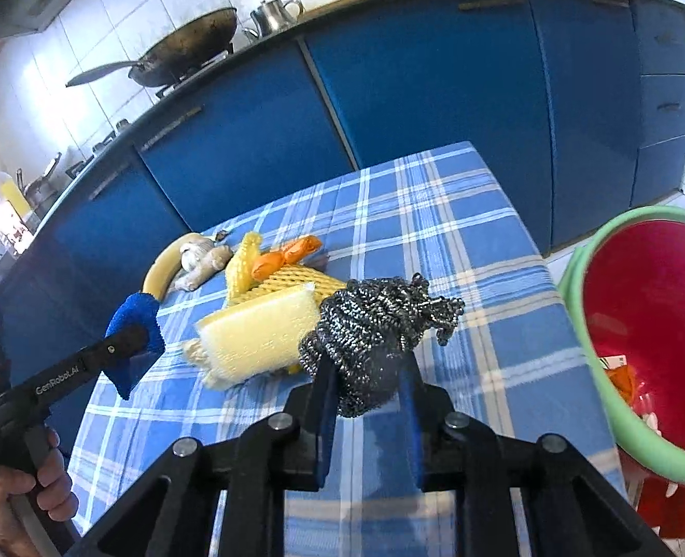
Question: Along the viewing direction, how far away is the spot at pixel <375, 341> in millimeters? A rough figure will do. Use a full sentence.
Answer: The distance from the camera to the spot at pixel <375, 341> is 105 millimeters.

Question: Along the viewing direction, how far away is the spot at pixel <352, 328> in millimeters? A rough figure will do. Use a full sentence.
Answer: The distance from the camera to the spot at pixel <352, 328> is 111 millimeters.

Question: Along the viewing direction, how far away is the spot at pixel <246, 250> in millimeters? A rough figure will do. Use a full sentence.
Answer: The distance from the camera to the spot at pixel <246, 250> is 311 millimeters.

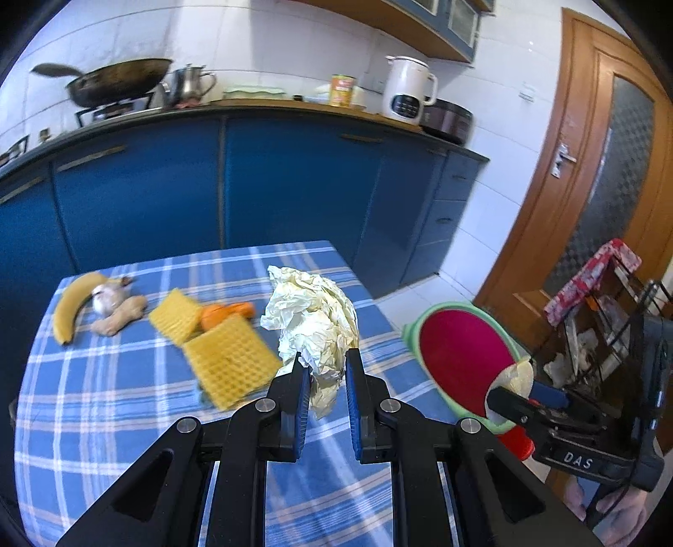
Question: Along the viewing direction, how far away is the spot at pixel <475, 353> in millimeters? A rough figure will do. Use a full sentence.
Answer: The distance from the camera to the spot at pixel <475, 353> is 458 millimeters.

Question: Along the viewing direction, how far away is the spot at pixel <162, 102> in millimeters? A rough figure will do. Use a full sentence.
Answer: The distance from the camera to the spot at pixel <162, 102> is 574 millimeters.

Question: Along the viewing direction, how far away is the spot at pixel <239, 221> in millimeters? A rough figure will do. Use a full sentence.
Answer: The distance from the camera to the spot at pixel <239, 221> is 581 millimeters.

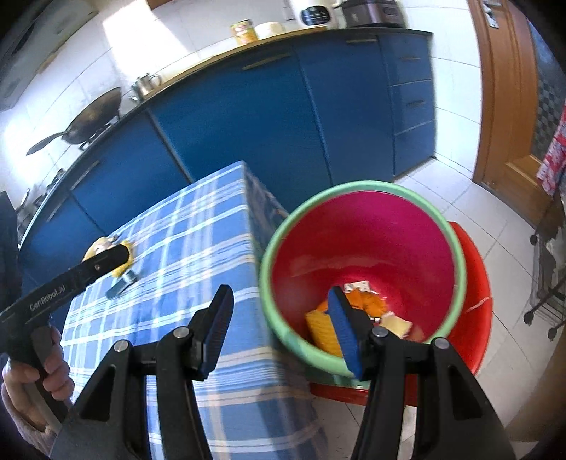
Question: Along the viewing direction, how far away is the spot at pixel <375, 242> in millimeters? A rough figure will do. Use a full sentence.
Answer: The distance from the camera to the spot at pixel <375, 242> is 350 millimeters.

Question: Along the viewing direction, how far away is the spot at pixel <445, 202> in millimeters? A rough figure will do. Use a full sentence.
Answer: The distance from the camera to the spot at pixel <445, 202> is 827 millimeters.

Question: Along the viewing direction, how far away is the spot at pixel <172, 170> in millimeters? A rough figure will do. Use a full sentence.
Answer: The distance from the camera to the spot at pixel <172, 170> is 586 millimeters.

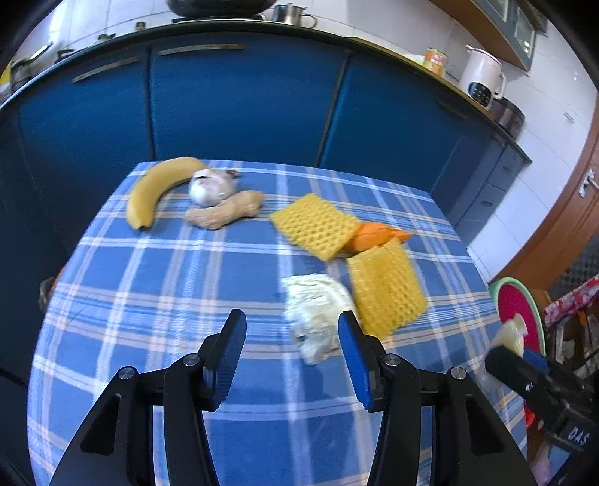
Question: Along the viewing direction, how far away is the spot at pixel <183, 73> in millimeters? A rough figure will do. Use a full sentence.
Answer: The distance from the camera to the spot at pixel <183, 73> is 284 millimeters.

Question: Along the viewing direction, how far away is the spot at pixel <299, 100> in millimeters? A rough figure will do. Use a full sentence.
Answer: The distance from the camera to the spot at pixel <299, 100> is 394 millimeters.

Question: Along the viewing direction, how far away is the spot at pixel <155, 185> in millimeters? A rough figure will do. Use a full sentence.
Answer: The distance from the camera to the spot at pixel <155, 185> is 234 millimeters.

